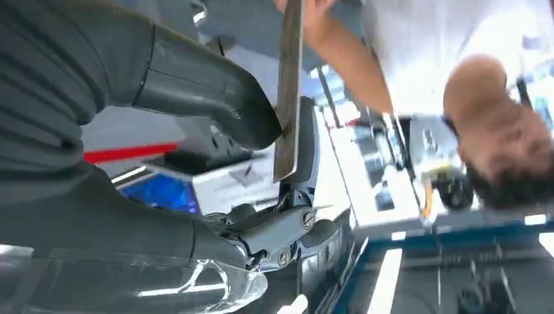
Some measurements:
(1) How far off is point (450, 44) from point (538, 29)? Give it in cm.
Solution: about 16.2 cm
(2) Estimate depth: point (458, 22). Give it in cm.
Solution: about 59.7 cm
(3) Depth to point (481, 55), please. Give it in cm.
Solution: about 60.9 cm
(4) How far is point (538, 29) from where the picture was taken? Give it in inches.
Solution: about 22.7 in
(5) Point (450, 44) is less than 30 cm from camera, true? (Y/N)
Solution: N
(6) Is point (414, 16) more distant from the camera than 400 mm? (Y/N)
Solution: Y
